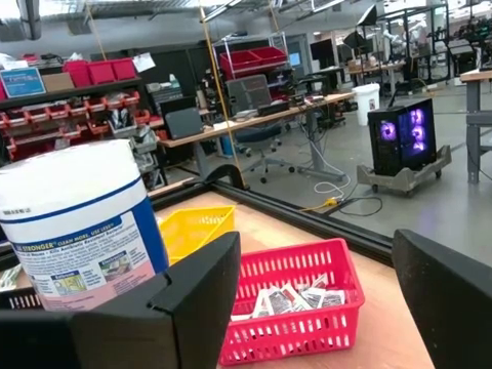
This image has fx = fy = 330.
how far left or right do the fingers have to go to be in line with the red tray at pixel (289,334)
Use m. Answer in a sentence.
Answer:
Lining my fingers up with the red tray at pixel (289,334) takes a sideways move of 0.005 meters to the left.
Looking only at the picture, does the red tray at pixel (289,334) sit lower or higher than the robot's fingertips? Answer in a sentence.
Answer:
In the picture, the red tray at pixel (289,334) appears lower than the robot's fingertips.
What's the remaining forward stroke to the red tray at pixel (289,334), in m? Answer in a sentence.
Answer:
For the fingertips to be even with the red tray at pixel (289,334), the arm must advance 0.141 meters.
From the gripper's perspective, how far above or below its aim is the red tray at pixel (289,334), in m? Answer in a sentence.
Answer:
The up/down move of the end effector in its own frame that lines it up with the red tray at pixel (289,334) is 0.178 meters down.
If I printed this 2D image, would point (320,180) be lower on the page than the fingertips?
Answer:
No.
